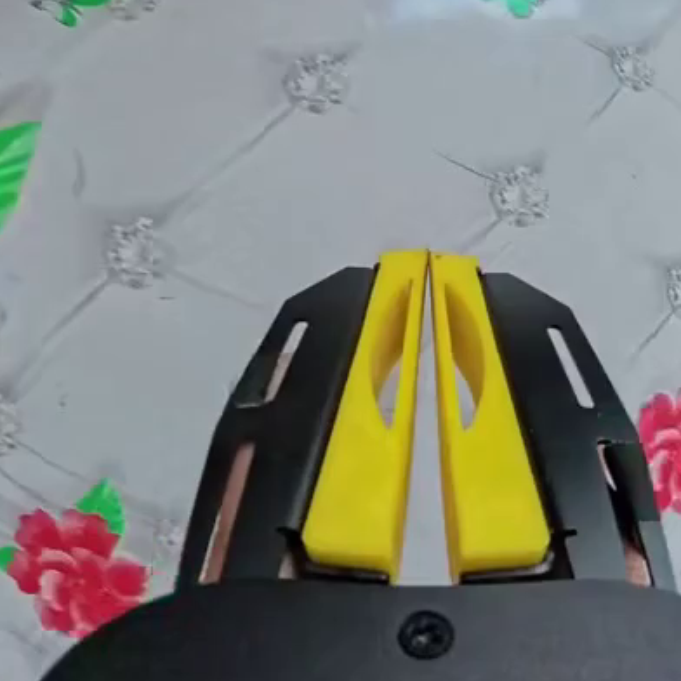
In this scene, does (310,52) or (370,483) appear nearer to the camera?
(370,483)

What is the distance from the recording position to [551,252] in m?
0.244

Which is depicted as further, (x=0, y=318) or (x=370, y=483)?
(x=0, y=318)

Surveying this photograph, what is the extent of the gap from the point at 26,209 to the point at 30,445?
12.2cm

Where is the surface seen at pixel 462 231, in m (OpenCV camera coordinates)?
(0.063, -0.056, 0.242)

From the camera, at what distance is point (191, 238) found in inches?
9.32

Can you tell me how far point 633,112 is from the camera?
0.244 m

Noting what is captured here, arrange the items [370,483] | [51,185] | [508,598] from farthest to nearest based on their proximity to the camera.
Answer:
[51,185] → [370,483] → [508,598]

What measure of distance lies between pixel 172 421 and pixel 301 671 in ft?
0.671

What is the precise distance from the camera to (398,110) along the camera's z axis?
239 mm

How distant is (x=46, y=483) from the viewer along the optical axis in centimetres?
23.8

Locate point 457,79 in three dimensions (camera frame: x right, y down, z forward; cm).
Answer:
(6.2, -14.4, 23.9)

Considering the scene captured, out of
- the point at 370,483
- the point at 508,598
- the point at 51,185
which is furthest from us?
the point at 51,185

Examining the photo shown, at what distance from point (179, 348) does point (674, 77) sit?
35.1 cm

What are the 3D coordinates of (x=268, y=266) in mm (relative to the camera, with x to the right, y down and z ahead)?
(-36, -35, 239)

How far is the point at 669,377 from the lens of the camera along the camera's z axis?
0.820ft

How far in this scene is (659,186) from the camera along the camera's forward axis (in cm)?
24.6

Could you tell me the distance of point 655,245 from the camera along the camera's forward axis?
24.7 centimetres

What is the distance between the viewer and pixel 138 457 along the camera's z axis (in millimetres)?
240

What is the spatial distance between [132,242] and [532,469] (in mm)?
221

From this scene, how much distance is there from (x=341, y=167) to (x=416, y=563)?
0.689 ft

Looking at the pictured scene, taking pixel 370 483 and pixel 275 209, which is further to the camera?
pixel 275 209

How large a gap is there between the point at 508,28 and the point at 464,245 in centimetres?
14.0
